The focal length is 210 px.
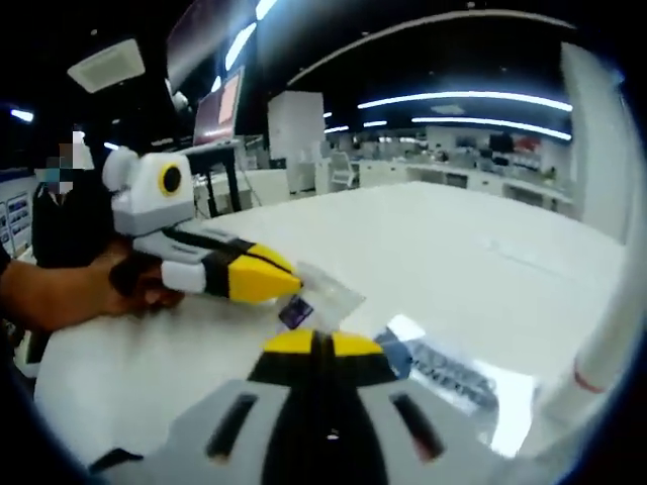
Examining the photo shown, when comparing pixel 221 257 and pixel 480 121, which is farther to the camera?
pixel 480 121

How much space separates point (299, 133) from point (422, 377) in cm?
504.2

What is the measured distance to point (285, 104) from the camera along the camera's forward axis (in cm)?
410.2

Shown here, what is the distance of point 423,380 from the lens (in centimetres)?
8.7

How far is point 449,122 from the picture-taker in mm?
3972

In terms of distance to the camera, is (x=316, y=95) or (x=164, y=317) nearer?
(x=164, y=317)

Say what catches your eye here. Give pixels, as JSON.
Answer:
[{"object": "clear sachet", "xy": [445, 374]}]

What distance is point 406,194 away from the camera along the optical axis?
57.3cm

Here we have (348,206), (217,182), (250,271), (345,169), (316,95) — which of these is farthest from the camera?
(316,95)

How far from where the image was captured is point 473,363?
0.290 ft

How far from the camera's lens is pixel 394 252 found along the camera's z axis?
0.247 m

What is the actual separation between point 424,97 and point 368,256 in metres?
5.201

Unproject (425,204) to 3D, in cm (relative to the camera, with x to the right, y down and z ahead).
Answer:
(24.3, -8.2, 45.9)

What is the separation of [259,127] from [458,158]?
4896 mm

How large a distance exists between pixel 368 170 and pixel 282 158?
247.9cm

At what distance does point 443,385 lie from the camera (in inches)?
3.17

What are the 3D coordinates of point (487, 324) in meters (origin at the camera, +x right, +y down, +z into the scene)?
(0.128, 0.067, 0.118)

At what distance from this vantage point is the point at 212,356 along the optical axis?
115mm
